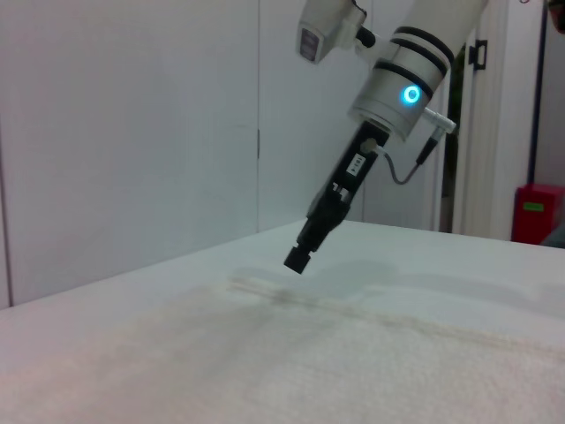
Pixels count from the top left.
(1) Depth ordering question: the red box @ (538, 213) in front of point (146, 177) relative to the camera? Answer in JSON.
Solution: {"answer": false}
